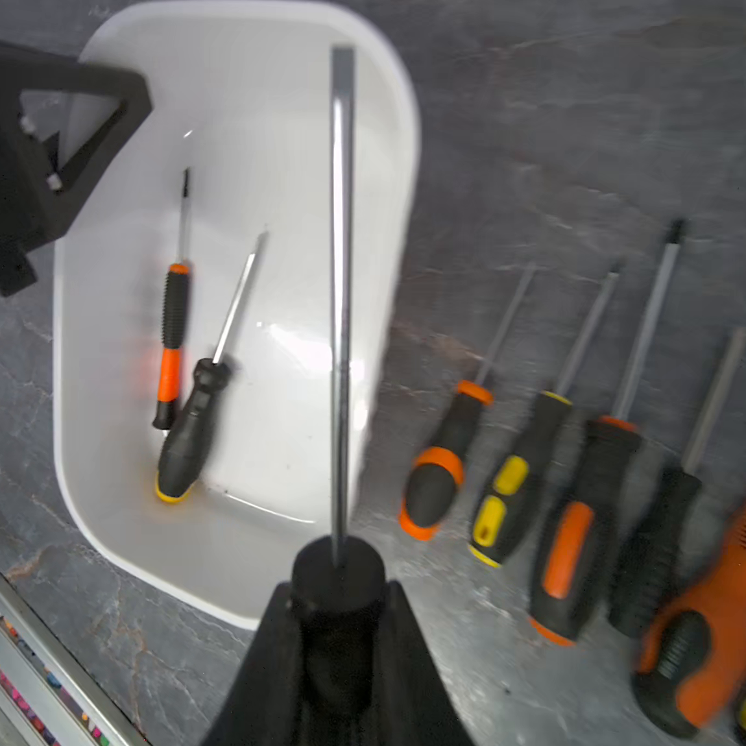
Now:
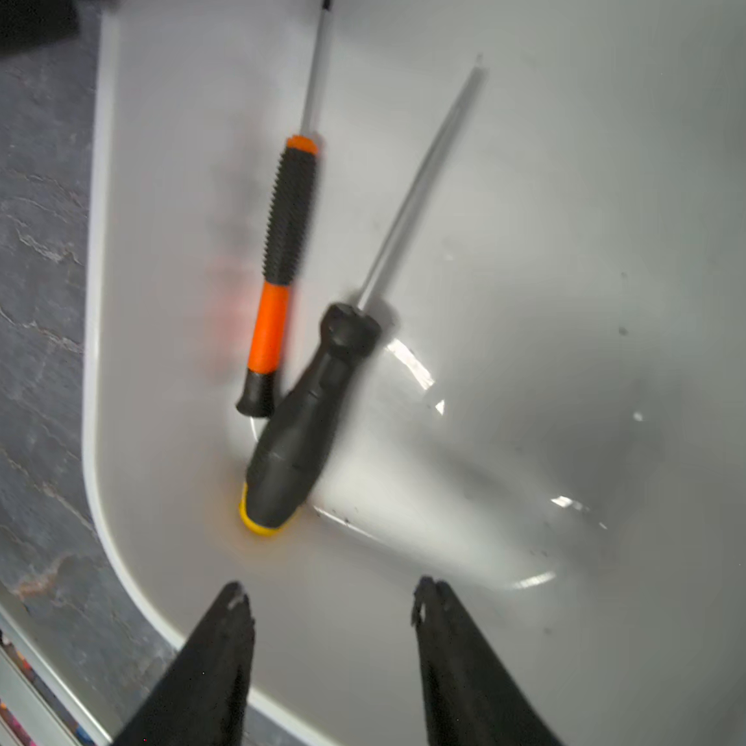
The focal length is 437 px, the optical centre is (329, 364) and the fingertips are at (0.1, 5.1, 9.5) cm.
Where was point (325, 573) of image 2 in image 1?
[206, 523]
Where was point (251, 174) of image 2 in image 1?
[151, 284]
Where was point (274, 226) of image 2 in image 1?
[167, 313]
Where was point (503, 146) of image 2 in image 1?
[283, 270]
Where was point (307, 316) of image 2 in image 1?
[190, 367]
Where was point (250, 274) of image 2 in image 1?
[155, 342]
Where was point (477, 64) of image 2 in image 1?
[264, 229]
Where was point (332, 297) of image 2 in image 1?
[201, 355]
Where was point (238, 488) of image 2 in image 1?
[153, 475]
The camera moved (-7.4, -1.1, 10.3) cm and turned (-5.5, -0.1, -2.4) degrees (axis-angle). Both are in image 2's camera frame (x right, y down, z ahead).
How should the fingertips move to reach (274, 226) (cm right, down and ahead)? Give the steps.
Match in image 1: (167, 313)
Lens distortion: small
With the camera's turn undone = (167, 313) rotated by (5.5, 0.1, 2.4) degrees = (168, 263)
Disparity in x = 168 - 274 = -106 px
Pixels from centre = 168 - 329 = -161 px
Depth = (focal length * move right - pixels from centre * move ahead) / disparity = (437 * (-7.4) - (-161) * 10.3) / (-106) = (-3233.8 - (-1658.3)) / (-106) = -1575.5 / (-106) = 14.9 cm
Right of the camera: about -1.9 cm
Down from the camera: about -4.4 cm
From the fingertips = (right, down, depth) - fingertips = (-1.9, -4.4, 14.9) - (0.1, 5.1, 9.5) = (-2.0, -9.5, 5.4) cm
Between the fingers? no
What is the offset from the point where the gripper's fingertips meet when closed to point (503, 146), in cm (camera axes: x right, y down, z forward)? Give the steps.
Match in image 1: (283, 270)
Lens distortion: small
With the camera's turn undone = (283, 270) rotated by (5.5, 0.1, 2.4) degrees = (288, 223)
Disparity in x = 288 - 503 = -215 px
Pixels from centre = 288 - 329 = -41 px
Depth = (focal length * move right - pixels from centre * move ahead) / disparity = (437 * (-7.4) - (-41) * 10.3) / (-215) = (-3233.8 - (-422.3)) / (-215) = -2811.5 / (-215) = 13.1 cm
Right of the camera: about 5.2 cm
Down from the camera: about -6.1 cm
From the fingertips = (right, down, depth) - fingertips = (5.2, -6.1, 13.1) - (0.1, 5.1, 9.5) = (5.1, -11.2, 3.6) cm
Between the fingers? no
